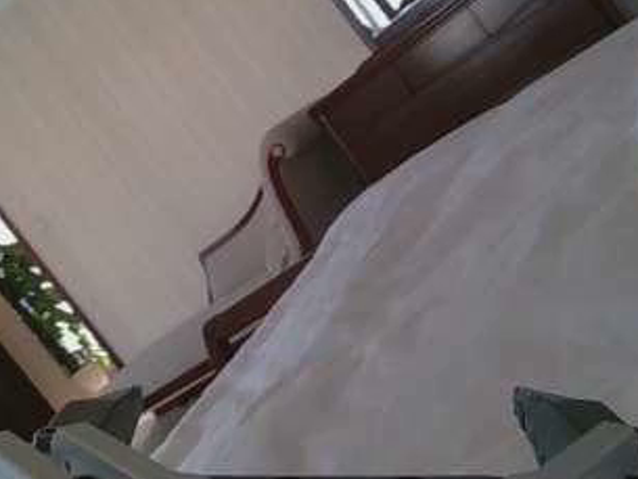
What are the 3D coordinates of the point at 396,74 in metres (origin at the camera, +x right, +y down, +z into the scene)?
(0.303, -0.652, 3.219)

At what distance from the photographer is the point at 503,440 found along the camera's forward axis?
459 mm

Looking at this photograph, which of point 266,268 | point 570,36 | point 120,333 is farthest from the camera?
point 120,333

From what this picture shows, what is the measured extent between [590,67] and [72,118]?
3606mm

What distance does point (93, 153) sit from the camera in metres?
4.393

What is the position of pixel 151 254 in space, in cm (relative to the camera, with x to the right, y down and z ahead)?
(-92.4, 7.9, 450.6)

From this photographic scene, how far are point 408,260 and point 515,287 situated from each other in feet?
1.028

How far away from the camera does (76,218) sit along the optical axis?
4590 mm

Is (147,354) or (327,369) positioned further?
(147,354)

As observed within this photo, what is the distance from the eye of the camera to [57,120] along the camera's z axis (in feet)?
14.407

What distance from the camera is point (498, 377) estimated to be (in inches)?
20.76

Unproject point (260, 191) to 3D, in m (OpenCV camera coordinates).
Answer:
(-0.295, -0.244, 4.118)

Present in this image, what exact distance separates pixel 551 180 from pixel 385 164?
2554mm

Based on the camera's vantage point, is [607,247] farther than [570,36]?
No

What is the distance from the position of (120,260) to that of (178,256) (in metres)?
0.388

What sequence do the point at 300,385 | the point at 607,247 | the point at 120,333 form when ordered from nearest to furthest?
the point at 607,247 → the point at 300,385 → the point at 120,333

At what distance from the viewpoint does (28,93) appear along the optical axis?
439.1 cm

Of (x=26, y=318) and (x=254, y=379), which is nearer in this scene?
(x=254, y=379)

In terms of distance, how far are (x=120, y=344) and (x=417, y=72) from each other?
258.3 centimetres

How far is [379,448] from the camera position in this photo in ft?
1.786

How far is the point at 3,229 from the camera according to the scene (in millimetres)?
5266

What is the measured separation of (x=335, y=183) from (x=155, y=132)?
115.6 centimetres

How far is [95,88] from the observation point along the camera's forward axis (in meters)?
4.236
